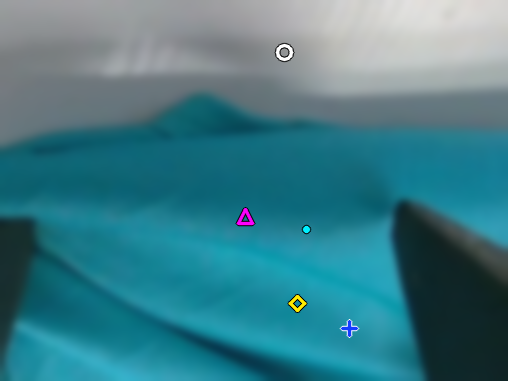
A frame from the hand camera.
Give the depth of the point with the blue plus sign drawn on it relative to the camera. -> 18.9 centimeters
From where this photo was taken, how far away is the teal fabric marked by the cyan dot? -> 15.0 centimeters
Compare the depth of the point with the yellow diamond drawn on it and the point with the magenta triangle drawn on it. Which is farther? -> The point with the yellow diamond drawn on it
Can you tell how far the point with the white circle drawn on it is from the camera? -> 15.3 centimeters
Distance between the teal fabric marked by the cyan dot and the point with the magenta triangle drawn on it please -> 1.7 centimeters
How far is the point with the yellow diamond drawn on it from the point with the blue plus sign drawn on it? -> 2.4 centimeters
